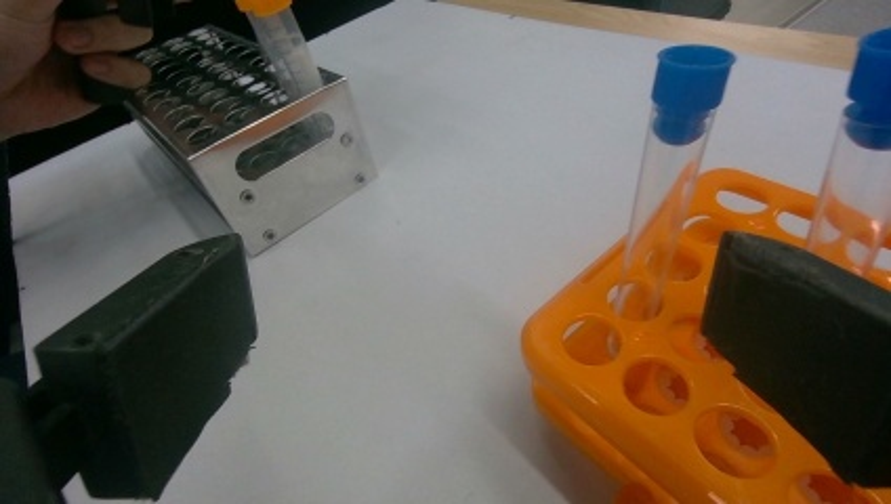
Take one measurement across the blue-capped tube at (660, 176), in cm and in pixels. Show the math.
Real size ≈ 8.1 cm
Opposite edges: (620, 310), (700, 47)
Size in the image = √((700 − 620)² + (310 − 47)²) = 275 px
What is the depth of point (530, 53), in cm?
41.5
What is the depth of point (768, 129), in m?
0.277
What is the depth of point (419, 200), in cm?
29.3
